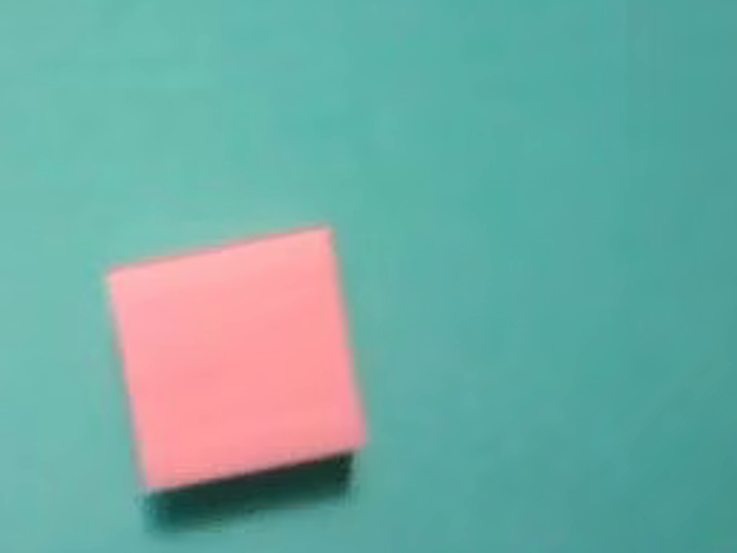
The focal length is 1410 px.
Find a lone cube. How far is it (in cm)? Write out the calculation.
Position in the image: (231, 361)
Endpoints: (124, 379), (350, 338)
Apparent size = √((350 - 124)² + (379 - 338)²) = 230 px
Real size ≈ 3.0 cm
Depth = focal length · real size / apparent size = 1410 · 3.0 / 230 = 18.4 cm
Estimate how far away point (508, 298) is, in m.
0.209
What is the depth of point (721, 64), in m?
0.211
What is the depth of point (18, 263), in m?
0.211
